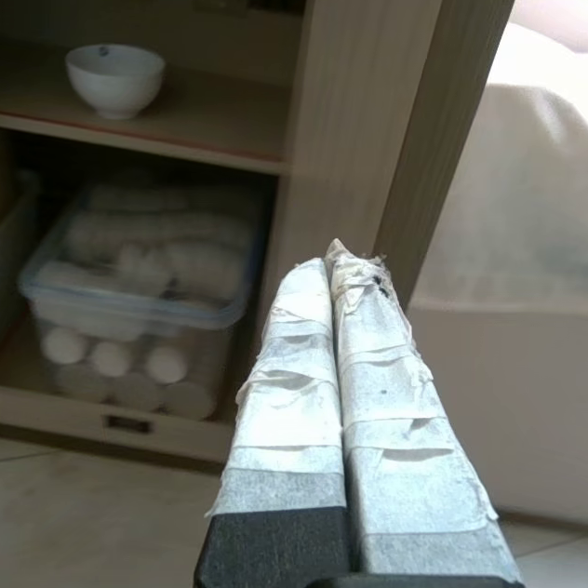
Could you tell me the width of the bowl? Roughly is fine. ~0.11 meters.
What's the distance from my viewpoint to the bowl? Roughly is fine. ~0.70 meters.
